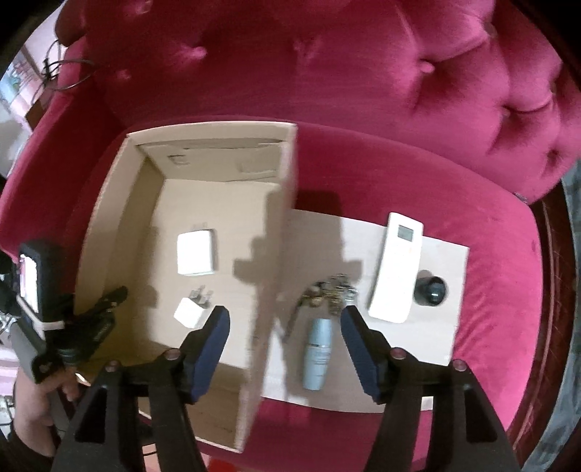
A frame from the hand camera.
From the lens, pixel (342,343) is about twenty-five centimetres away.
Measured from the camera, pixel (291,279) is twenty-seven centimetres away.
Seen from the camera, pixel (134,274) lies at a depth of twenty-seven centimetres.
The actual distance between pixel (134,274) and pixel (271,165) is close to twenty-four centimetres.
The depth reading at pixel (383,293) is twenty-four centimetres.
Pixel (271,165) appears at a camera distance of twenty-five centimetres.
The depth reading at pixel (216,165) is twenty-six centimetres.
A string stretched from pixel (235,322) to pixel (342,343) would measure thirteen centimetres.
